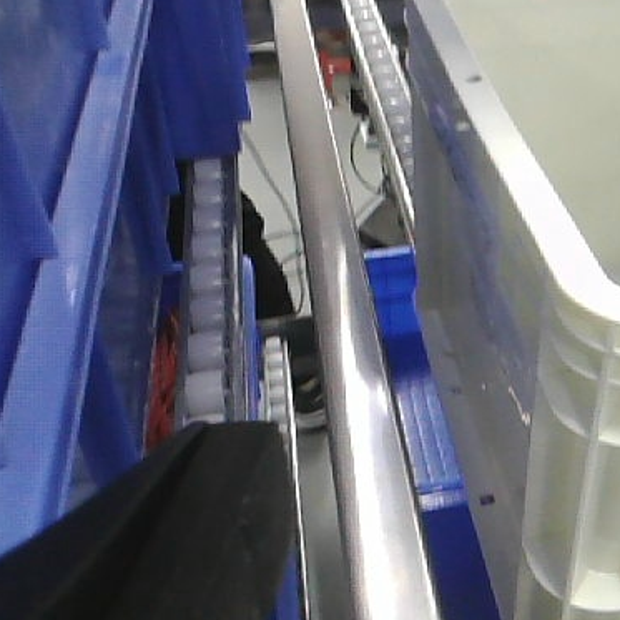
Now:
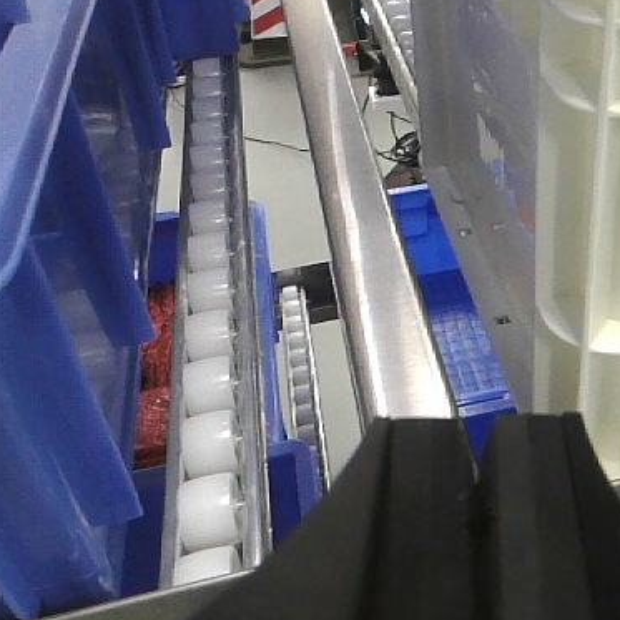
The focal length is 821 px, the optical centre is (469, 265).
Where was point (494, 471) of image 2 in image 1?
on the gripper
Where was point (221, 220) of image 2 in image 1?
[220, 357]
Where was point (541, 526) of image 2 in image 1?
on the gripper
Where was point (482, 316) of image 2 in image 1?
[468, 480]
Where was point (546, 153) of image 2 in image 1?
[539, 440]
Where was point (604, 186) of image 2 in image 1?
[591, 485]
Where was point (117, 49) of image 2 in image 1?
[127, 198]
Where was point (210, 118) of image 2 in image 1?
[210, 231]
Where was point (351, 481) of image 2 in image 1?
on the gripper
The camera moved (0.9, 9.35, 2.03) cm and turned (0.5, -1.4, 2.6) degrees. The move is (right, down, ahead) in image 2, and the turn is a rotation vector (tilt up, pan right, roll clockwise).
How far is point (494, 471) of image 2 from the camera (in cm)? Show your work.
In image 1: it moves with the camera, so can't triangulate
Depth ≈ 10.0 cm
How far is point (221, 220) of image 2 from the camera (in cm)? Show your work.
In image 1: (220, 357)
Lens distortion: small
Corrected for the turn = (220, 357) rotated by (-0.5, 1.4, -2.6) degrees = (246, 374)
Disparity in y = 374 - 220 = 154 px
Pixels from centre = 374 - 265 = 109 px
Depth = (focal length * move down - pixels from centre * move ahead) / disparity = (821 * 9.35 - 109 * 2.03) / 154 = (7676.35 - 221.27) / 154 = 7455.08 / 154 = 48.4 cm
